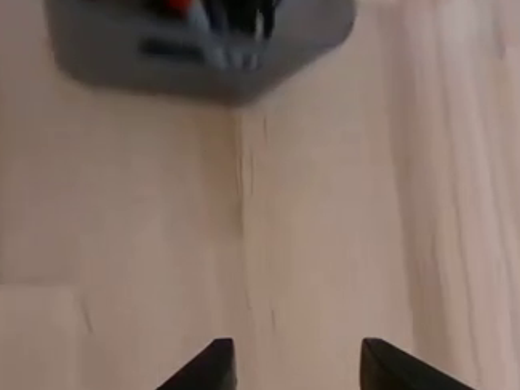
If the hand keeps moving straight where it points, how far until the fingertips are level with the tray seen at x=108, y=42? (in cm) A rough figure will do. Around 15 centimeters.
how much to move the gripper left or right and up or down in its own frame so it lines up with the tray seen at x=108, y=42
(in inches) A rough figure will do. Left 3 inches; up 3 inches.
